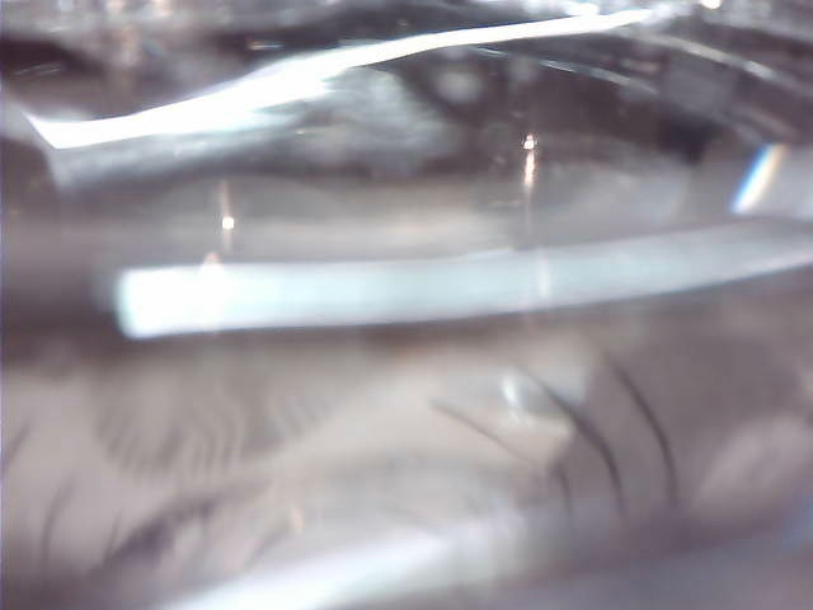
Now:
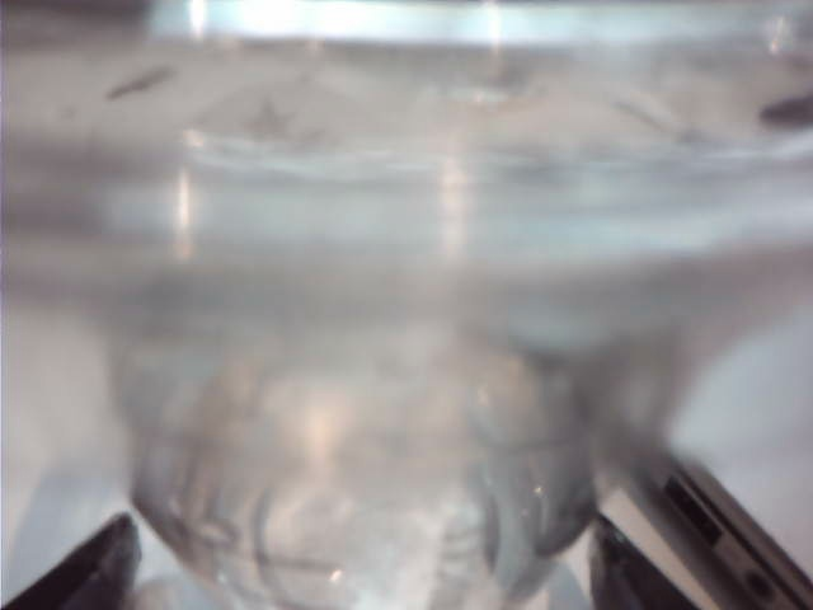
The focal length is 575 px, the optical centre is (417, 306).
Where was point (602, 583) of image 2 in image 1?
on the gripper
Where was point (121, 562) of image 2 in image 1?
on the gripper
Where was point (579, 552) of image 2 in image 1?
on the gripper
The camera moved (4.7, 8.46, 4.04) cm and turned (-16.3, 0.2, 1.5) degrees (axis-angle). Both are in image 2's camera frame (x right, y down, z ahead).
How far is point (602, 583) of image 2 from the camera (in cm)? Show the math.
Match in image 1: it moves with the camera, so can't triangulate
Depth ~ 8.0 cm
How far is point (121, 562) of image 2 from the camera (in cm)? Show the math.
Match in image 1: it moves with the camera, so can't triangulate
Depth ~ 8.3 cm
